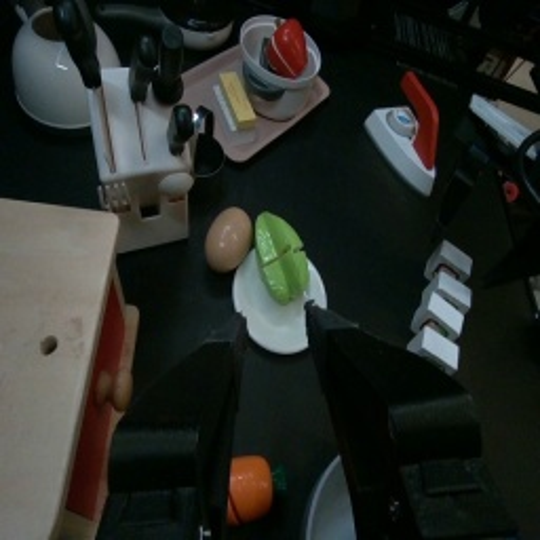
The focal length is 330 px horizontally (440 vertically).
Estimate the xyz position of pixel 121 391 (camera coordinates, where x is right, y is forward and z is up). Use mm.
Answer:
(-106, 232, -63)

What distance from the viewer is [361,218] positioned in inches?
16.97

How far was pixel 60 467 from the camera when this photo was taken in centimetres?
16.0

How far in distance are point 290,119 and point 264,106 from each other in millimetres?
43

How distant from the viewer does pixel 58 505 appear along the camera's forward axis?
0.154 meters

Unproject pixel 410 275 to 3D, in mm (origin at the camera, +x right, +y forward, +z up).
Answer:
(172, 407, -2)

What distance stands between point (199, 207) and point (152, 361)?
14.6 cm

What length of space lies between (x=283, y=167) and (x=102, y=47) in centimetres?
24.5

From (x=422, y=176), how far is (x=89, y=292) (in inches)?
17.39

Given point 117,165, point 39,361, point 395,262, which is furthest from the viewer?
point 395,262

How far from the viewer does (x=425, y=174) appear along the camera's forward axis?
0.471 meters

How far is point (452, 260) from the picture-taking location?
1.256ft

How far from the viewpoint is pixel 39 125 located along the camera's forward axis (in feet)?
1.265

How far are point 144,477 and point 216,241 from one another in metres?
0.266

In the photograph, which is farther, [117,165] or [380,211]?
[380,211]

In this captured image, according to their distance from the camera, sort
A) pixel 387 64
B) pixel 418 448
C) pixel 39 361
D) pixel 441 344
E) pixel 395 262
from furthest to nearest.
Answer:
pixel 387 64, pixel 395 262, pixel 441 344, pixel 39 361, pixel 418 448

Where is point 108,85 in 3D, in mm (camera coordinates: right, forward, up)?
(-124, 251, 108)

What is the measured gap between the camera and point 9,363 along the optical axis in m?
0.175

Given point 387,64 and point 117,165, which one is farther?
point 387,64

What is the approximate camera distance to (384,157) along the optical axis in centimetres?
50.0

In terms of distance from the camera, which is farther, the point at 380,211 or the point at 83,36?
the point at 380,211

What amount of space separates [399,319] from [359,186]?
15.5 cm

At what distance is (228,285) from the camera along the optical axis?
0.347 meters
